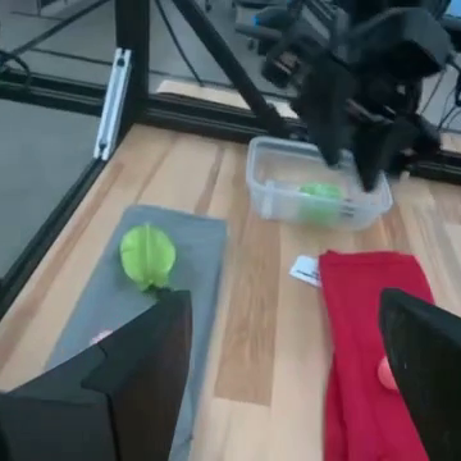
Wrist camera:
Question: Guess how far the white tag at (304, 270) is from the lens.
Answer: approx. 44.6 cm

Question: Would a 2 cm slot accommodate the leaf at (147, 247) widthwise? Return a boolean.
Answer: false

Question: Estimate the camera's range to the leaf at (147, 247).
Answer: approx. 37.4 cm

